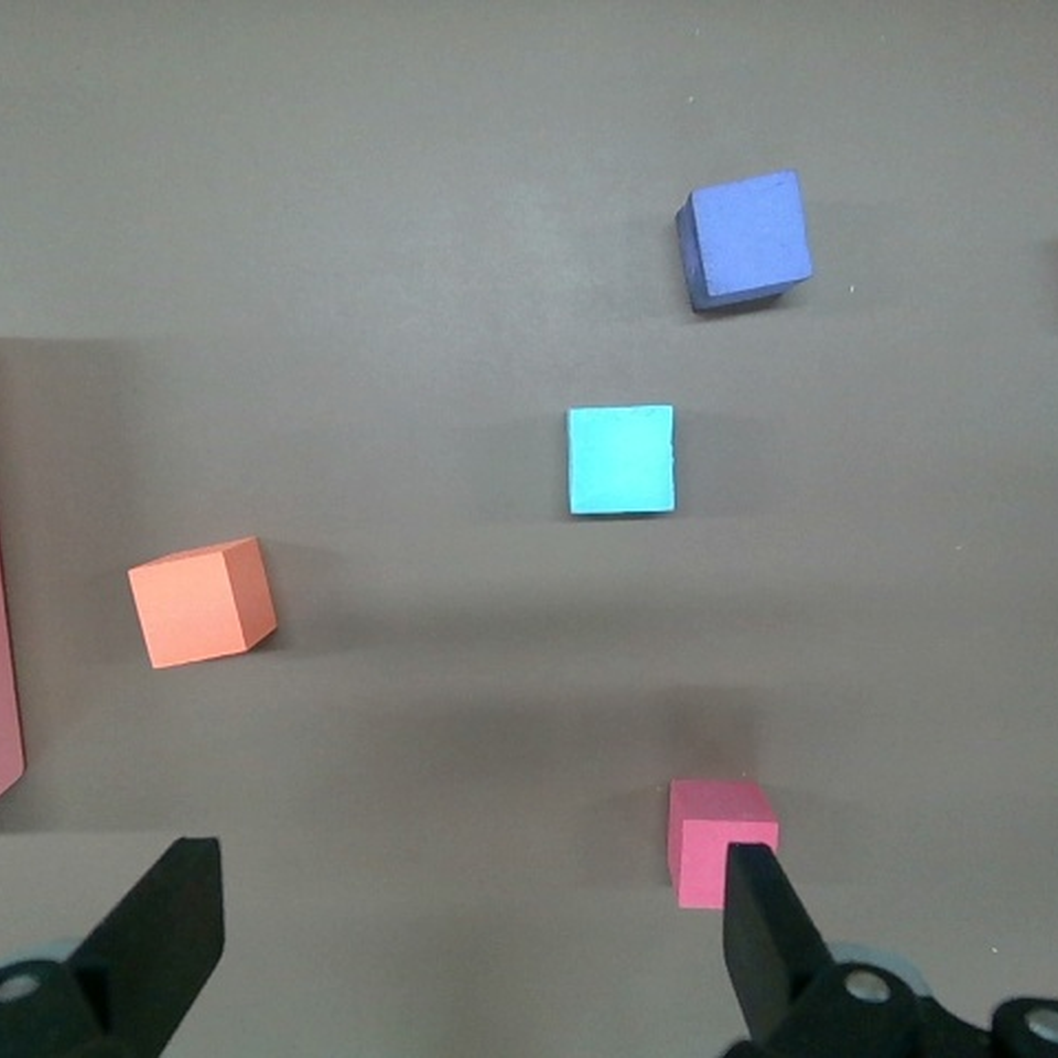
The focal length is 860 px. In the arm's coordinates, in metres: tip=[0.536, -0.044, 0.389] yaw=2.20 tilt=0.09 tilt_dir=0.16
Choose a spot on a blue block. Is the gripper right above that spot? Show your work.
Blue block: at (620, 446)
Spot straight below the gripper: (540, 531)
Offset right in the image: about 0.049 m
Offset up in the image: about 0.057 m
Image right, in the arm's axes = (cos(yaw), sin(yaw)) = (cos(2.20), sin(2.20)) = (-0.589, 0.808)
Image up, in the arm's axes = (-sin(yaw), cos(yaw)) = (-0.808, -0.589)
Move = offset right * image right + offset up * image up = 0.049 * (-0.589, 0.808) + 0.057 * (-0.808, -0.589) = (-0.075, 0.006) m
New position = tip + move = (0.536, -0.044) + (-0.075, 0.006) = (0.461, -0.038) m
Length of the move = sqrt((-0.075)^2 + 0.006^2) = 0.075 m
Lined up (within 0.02 m)? 0.075 >= 0.02, so no
